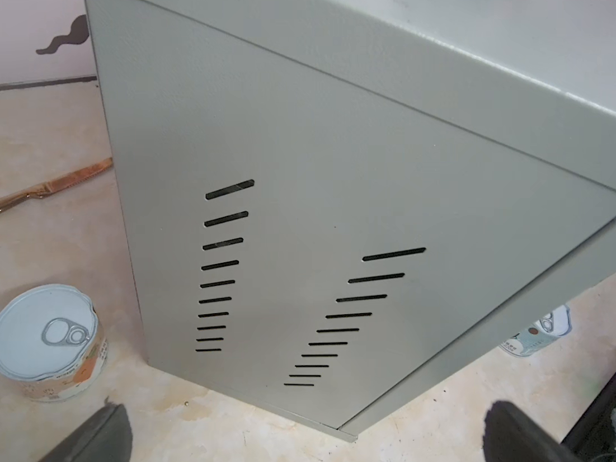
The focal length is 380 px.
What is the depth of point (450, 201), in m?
0.137
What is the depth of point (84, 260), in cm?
40.6
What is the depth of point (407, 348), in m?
0.217
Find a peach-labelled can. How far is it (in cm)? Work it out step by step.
Location: (48, 344)
Edges: (8, 304), (94, 378)
Size in pixels = sqrt((94 - 8)^2 + (378 - 304)^2) = 113 px
Actual size: about 8.9 cm
Depth = focal length * actual size / size in pixels = 380 * 8.9 / 113 = 29.9 cm
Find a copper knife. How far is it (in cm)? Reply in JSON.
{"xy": [41, 191], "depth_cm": 43.5}
